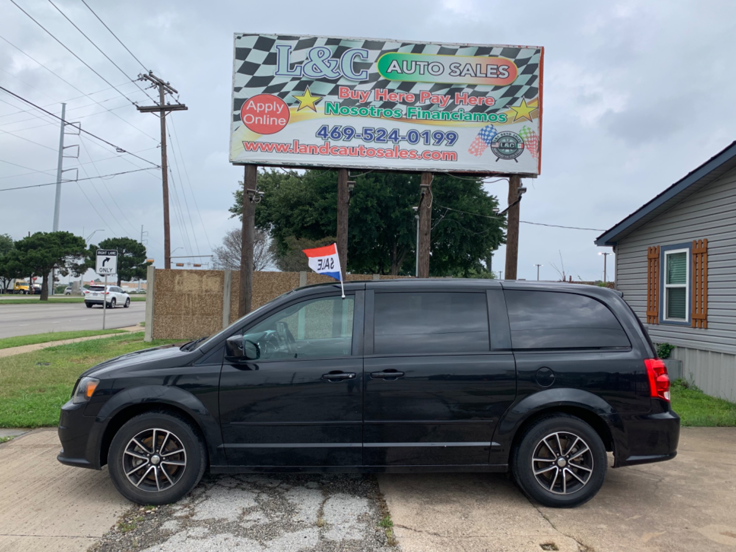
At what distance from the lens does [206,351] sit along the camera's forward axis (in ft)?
14.4

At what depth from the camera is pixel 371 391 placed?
4.27 m

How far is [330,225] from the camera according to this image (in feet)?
83.9

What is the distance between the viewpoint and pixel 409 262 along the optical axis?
33750 millimetres

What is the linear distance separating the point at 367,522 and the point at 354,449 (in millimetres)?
536

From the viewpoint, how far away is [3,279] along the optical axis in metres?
50.1

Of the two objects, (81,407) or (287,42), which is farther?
(287,42)

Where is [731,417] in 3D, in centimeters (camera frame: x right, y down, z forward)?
(488, 190, 730)

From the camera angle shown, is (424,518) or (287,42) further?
(287,42)

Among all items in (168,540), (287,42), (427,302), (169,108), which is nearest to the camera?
(168,540)

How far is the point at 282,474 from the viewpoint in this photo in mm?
4898

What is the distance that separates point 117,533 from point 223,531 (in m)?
0.74

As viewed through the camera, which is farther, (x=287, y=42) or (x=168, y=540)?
(x=287, y=42)

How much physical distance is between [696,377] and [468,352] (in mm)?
7024

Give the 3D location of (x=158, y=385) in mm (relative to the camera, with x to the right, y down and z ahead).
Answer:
(-1648, 857, 4266)

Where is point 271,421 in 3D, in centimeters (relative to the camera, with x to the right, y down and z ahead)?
(-75, 114, 426)

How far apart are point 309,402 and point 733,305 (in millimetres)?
7472

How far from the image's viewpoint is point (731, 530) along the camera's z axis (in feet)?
13.0

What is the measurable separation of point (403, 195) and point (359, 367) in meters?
21.4

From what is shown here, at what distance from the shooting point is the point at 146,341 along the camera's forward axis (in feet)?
46.9

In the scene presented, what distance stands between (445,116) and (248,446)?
358 inches

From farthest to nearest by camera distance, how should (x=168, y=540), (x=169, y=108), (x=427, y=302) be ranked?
(x=169, y=108) > (x=427, y=302) > (x=168, y=540)

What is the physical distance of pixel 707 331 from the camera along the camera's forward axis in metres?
9.11
